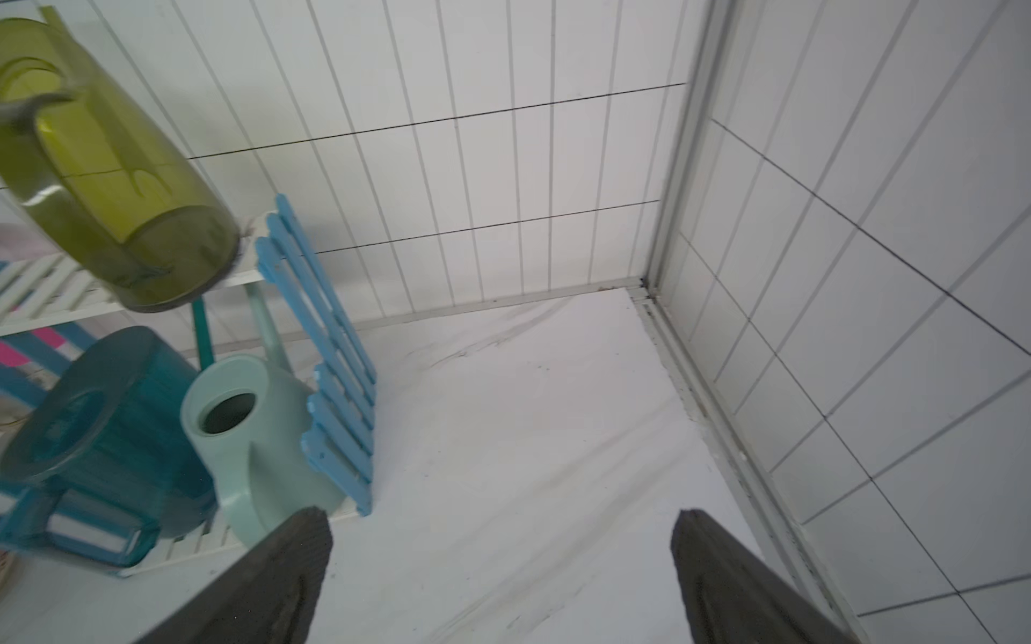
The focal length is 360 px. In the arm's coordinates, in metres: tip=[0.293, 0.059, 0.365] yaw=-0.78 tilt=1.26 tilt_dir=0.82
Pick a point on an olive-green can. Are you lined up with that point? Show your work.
Olive-green can: pixel (122, 184)
Where the gripper would land if it went straight down: below the image
Offset right in the image ≈ -0.273 m
Offset up in the image ≈ 0.209 m
Image right, in the arm's axes = (cos(yaw), sin(yaw)) = (cos(-0.78), sin(-0.78)) = (0.711, -0.703)
Image up, in the arm's axes = (-sin(yaw), cos(yaw)) = (0.703, 0.711)
Move = offset right * image right + offset up * image up = -0.273 * (0.711, -0.703) + 0.209 * (0.703, 0.711) = (-0.047, 0.341) m
New position = tip + move = (0.293, 0.059) + (-0.047, 0.341) = (0.246, 0.400) m
Distance to move = sqrt((-0.047)^2 + 0.341^2) = 0.344 m
Lined up (within 0.02 m)? 0.344 >= 0.02, so no
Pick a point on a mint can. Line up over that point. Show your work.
Mint can: pixel (263, 445)
Where the gripper would land if it went straight down: below the image
Offset right in the image ≈ -0.245 m
Offset up in the image ≈ 0.130 m
Image right, in the arm's axes = (cos(yaw), sin(yaw)) = (cos(-0.78), sin(-0.78)) = (0.711, -0.703)
Image up, in the arm's axes = (-sin(yaw), cos(yaw)) = (0.703, 0.711)
Move = offset right * image right + offset up * image up = -0.245 * (0.711, -0.703) + 0.130 * (0.703, 0.711) = (-0.083, 0.265) m
New position = tip + move = (0.293, 0.059) + (-0.083, 0.265) = (0.210, 0.324) m
Distance to move = sqrt((-0.083)^2 + 0.265^2) = 0.278 m
Lined up to begin with (within 0.02 m)? 0.278 >= 0.02, so no
